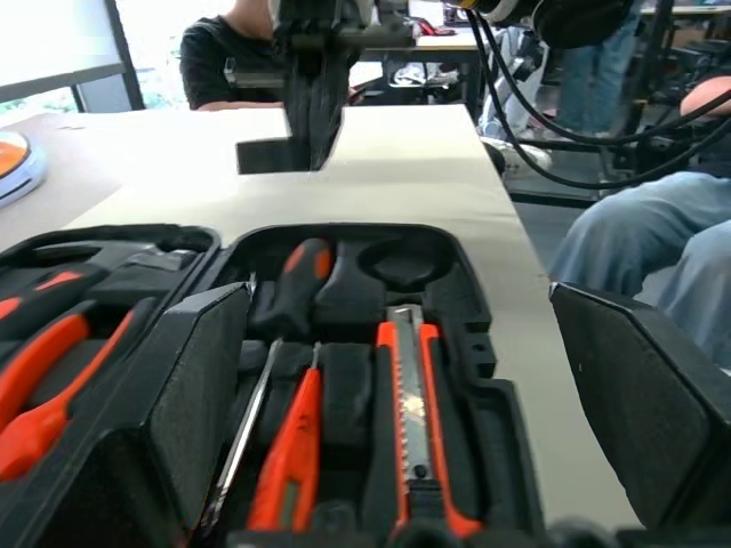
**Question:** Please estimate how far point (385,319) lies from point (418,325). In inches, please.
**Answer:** 0.7in

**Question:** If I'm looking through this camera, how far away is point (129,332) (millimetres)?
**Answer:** 204mm

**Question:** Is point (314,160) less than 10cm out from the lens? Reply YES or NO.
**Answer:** NO

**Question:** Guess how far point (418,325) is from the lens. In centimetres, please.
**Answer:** 21.6cm

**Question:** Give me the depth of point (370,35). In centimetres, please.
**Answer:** 24.2cm

